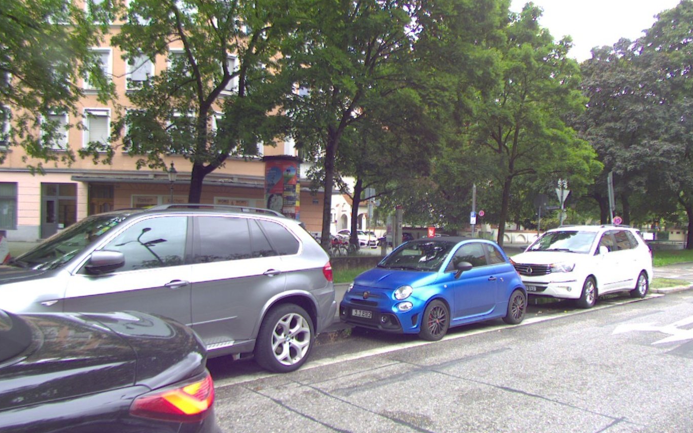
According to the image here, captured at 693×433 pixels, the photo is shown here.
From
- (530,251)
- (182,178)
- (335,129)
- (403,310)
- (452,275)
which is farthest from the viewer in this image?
(182,178)

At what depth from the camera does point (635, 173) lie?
33397 mm

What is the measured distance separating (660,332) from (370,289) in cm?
464

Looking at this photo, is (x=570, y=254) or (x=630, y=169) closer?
(x=570, y=254)

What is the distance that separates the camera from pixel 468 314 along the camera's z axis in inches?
307

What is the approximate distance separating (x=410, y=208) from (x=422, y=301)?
41026 mm

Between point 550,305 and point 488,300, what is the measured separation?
4.04m

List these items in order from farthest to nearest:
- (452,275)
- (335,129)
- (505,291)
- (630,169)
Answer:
(630,169)
(335,129)
(505,291)
(452,275)

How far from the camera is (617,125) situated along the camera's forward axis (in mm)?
31004

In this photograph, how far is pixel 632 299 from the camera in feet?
40.3

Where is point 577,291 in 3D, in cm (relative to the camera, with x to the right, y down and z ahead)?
(486, 152, 1066)

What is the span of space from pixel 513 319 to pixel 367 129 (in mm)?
7739

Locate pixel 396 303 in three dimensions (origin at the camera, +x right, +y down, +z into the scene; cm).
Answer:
(70, 118, 705)

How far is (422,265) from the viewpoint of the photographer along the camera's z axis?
7.66 meters

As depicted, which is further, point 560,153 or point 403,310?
point 560,153

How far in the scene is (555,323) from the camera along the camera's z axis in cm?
876

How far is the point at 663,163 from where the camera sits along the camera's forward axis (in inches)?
1170

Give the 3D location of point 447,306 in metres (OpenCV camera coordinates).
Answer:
(1.48, 1.27, 7.39)

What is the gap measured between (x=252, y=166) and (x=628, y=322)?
957 inches

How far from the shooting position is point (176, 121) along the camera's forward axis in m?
19.6

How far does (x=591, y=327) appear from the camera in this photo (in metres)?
8.43

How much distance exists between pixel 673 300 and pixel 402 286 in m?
8.75

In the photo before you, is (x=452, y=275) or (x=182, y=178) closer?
(x=452, y=275)
